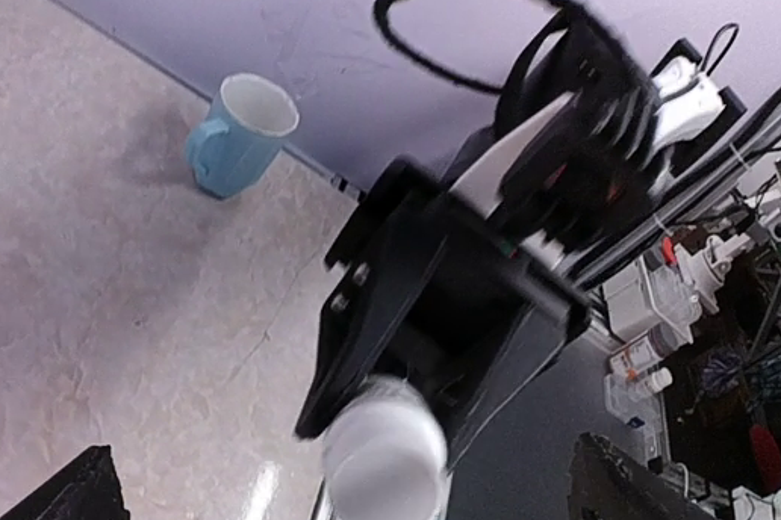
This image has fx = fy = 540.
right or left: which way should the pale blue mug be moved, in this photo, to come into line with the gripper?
right
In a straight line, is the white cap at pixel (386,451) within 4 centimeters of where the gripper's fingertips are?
Yes.
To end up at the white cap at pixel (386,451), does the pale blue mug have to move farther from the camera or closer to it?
closer
